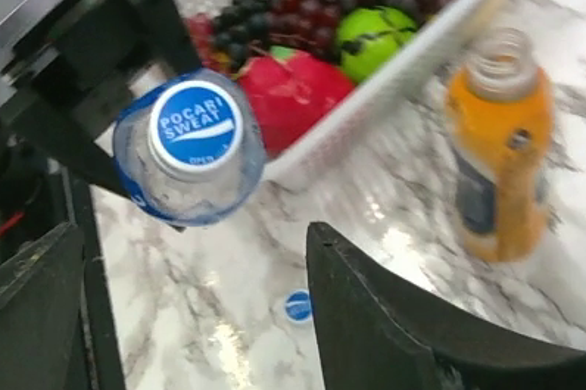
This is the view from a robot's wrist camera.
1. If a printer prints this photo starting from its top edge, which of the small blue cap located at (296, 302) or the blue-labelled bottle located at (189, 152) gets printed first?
the blue-labelled bottle
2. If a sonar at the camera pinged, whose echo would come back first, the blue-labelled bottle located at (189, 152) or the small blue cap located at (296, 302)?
the blue-labelled bottle
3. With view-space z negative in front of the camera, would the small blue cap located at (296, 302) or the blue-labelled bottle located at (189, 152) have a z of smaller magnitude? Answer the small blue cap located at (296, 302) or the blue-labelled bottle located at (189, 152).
the blue-labelled bottle
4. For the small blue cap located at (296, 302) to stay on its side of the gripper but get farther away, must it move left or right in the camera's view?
right
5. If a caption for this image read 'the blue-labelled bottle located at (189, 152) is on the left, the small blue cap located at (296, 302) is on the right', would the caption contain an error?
no
